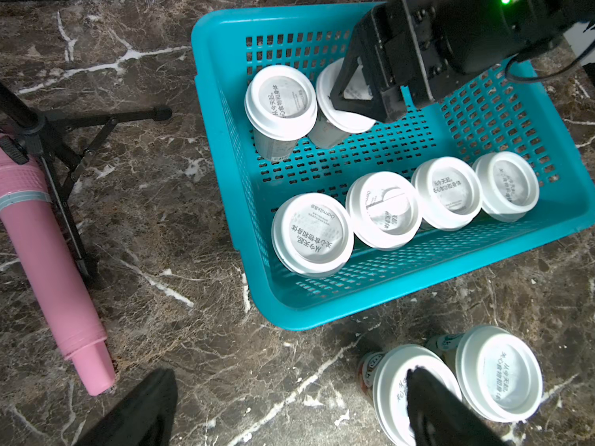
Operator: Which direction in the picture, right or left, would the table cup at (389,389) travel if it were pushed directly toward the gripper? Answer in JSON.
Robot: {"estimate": "left"}
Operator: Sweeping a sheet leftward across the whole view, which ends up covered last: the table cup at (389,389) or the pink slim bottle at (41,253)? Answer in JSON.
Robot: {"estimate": "the pink slim bottle"}
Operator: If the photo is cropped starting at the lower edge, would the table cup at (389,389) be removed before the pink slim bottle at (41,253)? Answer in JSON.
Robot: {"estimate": "yes"}
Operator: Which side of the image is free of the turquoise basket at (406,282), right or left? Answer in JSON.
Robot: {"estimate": "left"}
